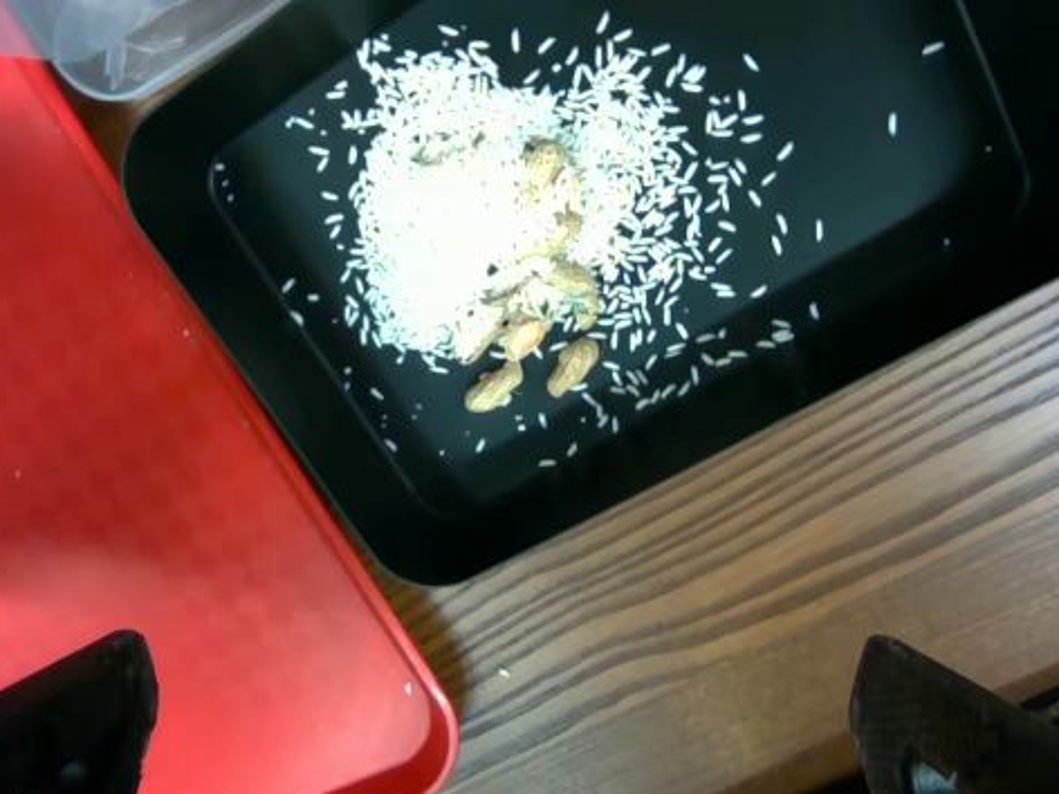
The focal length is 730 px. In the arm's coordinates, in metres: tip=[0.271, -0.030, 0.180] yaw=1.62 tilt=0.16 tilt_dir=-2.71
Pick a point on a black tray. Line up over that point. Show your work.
Black tray: pixel (970, 205)
Where the gripper would land: (534, 356)
Gap right in the image ≈ 0.148 m
Gap up in the image ≈ 0.057 m
Image right, in the arm's axes = (cos(yaw), sin(yaw)) = (cos(1.62), sin(1.62)) = (-0.049, 0.999)
Image up, in the arm's axes = (-sin(yaw), cos(yaw)) = (-0.999, -0.049)
Move = gap right · image right + gap up · image up = 0.148 · (-0.049, 0.999) + 0.057 · (-0.999, -0.049) = (-0.064, 0.145) m
Target = tip + move = (0.271, -0.030) + (-0.064, 0.145) = (0.207, 0.115) m
Distance to move = √((-0.064)² + 0.145²) = 0.158 m
Lined up before the move (within 0.02 m)? 0.158 ≥ 0.02, so no
